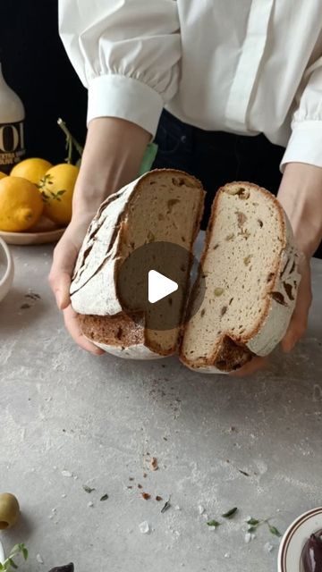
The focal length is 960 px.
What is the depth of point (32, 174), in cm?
127.7
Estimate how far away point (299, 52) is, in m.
1.074
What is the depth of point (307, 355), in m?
1.061
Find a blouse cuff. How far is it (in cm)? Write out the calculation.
Location: (124, 101)
Edges: (88, 89), (161, 112)
Span in the image = sqrt((161 - 88)^2 + (112 - 89)^2) = 77 px
True span: about 8.9 cm
Depth = focal length * true span / span in the image = 960 * 8.9 / 77 = 111.0 cm
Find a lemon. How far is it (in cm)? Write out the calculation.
Location: (59, 192)
Edges: (56, 222), (63, 163)
Span in the image = sqrt((63 - 56)^2 + (222 - 163)^2) = 59 px
True span: about 7.8 cm
Depth = focal length * true span / span in the image = 960 * 7.8 / 59 = 126.9 cm
